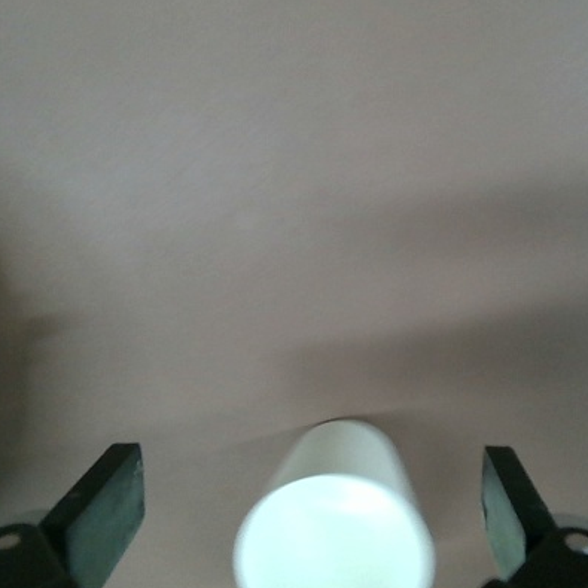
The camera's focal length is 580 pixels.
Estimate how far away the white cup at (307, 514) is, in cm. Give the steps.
Actual span ≈ 6.9 cm
Edges: (247, 514), (420, 514)
Span in the image = 420 − 247 = 173 px
Distance from the camera = focal length × actual span ÷ span in the image = 580 × 6.9 ÷ 173 = 23.1 cm
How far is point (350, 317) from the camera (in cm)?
30.4
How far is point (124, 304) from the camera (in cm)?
30.8
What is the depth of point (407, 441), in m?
0.311
